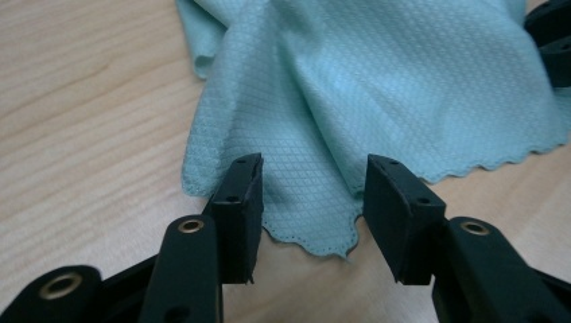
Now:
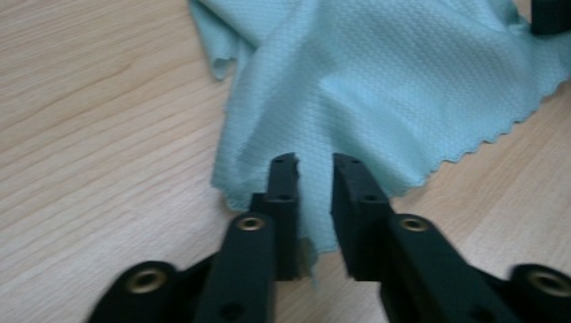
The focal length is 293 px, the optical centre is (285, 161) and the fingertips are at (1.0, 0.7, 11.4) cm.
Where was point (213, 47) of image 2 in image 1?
[196, 43]
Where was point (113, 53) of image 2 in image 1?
[91, 53]
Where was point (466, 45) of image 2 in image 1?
[478, 31]
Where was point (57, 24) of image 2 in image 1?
[35, 25]
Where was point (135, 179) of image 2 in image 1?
[99, 192]
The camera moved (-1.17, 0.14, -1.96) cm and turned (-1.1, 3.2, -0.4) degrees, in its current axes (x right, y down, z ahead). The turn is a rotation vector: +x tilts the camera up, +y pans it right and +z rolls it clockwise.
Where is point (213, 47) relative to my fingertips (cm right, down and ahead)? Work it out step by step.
Same point in image 1: (196, 43)
Lens distortion: small
Without the rotation = (196, 43) rotated by (1.1, -3.2, 0.4) degrees = (178, 33)
Shift in x = 178 - 213 = -35 px
Pixels from centre = 178 - 285 = -107 px
Depth = (focal length * move right - pixels from centre * move ahead) / shift = (293 * (-1.17) - (-107) * (-1.96)) / (-35) = (-342.81 - 209.72) / (-35) = -552.53 / (-35) = 15.8 cm
Right of the camera = (x - centre x) * depth / focal length = (213 - 285) * 15.8 / 293 = -3.9 cm
Down from the camera = (y - centre y) * depth / focal length = (47 - 161) * 15.8 / 293 = -6.1 cm
Offset = (right, down, depth) - fingertips = (-3.9, -6.1, 15.8) - (1.0, 0.7, 11.4) = (-4.9, -6.8, 4.4) cm
Would the fingertips close on that exact spot? no
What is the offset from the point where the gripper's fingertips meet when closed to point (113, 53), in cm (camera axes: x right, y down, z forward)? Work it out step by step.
Same point in image 1: (91, 53)
Lens distortion: small
Without the rotation = (91, 53) rotated by (1.1, -3.2, 0.4) degrees = (66, 41)
Shift in x = 66 - 113 = -47 px
Pixels from centre = 66 - 285 = -219 px
Depth = (focal length * move right - pixels from centre * move ahead) / shift = (293 * (-1.17) - (-219) * (-1.96)) / (-47) = (-342.81 - 429.24) / (-47) = -772.05 / (-47) = 16.4 cm
Right of the camera: about -9.7 cm
Down from the camera: about -6.2 cm
Offset = (right, down, depth) - fingertips = (-9.7, -6.2, 16.4) - (1.0, 0.7, 11.4) = (-10.7, -6.9, 5.0) cm
Would the fingertips close on that exact spot? no
